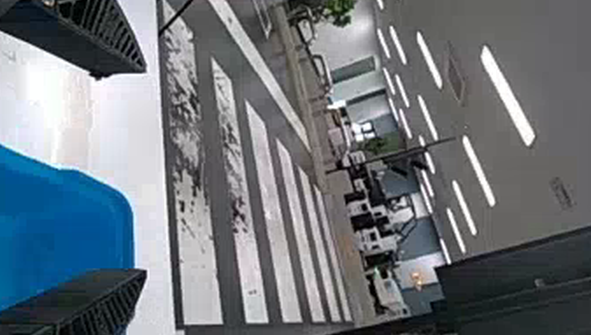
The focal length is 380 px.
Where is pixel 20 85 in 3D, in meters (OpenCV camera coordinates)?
(-0.289, -0.086, 0.385)

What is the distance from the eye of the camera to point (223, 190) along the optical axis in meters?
2.754

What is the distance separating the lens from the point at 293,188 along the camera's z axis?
489.7 centimetres

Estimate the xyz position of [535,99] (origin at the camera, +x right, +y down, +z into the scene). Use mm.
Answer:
(2347, -671, 3798)

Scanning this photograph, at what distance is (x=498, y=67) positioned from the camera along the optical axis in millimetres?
4361

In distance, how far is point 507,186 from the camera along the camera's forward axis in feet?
17.369

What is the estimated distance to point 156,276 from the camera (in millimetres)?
498

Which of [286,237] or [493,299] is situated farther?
[286,237]

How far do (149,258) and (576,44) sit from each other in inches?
139.57

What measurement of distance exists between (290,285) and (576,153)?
2803 millimetres

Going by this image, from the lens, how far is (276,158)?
4.484 metres

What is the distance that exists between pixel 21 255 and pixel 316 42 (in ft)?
24.752

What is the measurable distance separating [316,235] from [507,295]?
4.039 meters

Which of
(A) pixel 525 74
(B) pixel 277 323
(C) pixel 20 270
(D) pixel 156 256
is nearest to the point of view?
(C) pixel 20 270

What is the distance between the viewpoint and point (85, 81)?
0.486m

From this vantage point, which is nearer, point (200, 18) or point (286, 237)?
point (200, 18)

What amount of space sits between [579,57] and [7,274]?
368.9 cm

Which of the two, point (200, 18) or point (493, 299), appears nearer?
point (493, 299)

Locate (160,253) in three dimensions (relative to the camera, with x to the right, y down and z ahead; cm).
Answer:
(-18.9, 12.0, 52.3)

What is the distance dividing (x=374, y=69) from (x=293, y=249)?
4.615m

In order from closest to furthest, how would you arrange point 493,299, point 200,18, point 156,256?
point 156,256, point 493,299, point 200,18

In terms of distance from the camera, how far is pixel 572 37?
2.964 metres

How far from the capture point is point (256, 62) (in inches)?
197.88
